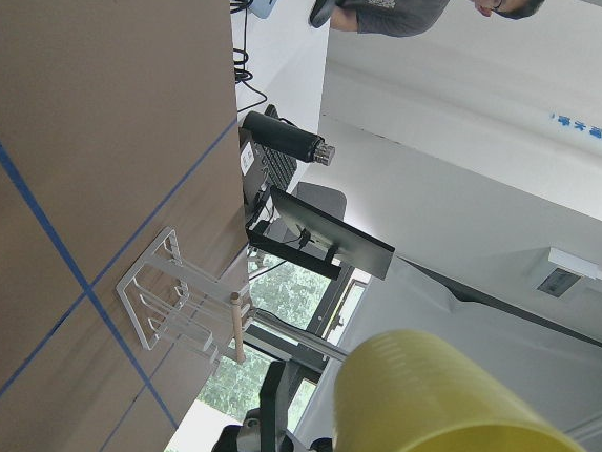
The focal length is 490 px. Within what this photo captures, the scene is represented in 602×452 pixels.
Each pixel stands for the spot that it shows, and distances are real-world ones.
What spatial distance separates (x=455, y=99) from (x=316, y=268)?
63.38 inches

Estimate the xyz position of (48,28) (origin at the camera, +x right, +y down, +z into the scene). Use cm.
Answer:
(-22.8, -17.8, 44.3)

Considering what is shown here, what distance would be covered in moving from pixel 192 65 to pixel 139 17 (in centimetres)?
13.9

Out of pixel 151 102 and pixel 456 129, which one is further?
pixel 456 129

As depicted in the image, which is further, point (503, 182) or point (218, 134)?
point (503, 182)

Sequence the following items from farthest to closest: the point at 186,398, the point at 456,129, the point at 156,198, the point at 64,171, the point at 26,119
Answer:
the point at 456,129
the point at 186,398
the point at 156,198
the point at 64,171
the point at 26,119

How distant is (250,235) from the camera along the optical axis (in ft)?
4.46

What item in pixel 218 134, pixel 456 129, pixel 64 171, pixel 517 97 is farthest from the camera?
pixel 517 97

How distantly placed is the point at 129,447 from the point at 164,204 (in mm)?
599

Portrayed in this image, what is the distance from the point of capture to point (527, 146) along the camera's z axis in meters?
2.43

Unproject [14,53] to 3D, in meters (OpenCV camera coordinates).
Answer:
(-0.246, -0.149, 0.420)

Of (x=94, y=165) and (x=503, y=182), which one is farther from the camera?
(x=503, y=182)

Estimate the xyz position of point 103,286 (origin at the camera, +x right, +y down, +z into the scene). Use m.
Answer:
(-0.281, 0.086, 0.698)

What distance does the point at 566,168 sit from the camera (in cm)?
236.3

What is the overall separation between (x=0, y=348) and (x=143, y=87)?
34.4cm

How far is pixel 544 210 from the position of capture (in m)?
2.32

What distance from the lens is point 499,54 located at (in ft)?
8.43

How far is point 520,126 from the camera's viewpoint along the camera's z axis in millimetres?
2454

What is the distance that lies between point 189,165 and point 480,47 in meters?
2.29

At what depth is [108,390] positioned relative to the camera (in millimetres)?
843

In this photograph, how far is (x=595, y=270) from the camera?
7.963 ft

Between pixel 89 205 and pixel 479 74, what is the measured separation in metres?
2.58

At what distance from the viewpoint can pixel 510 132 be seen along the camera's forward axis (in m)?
2.48
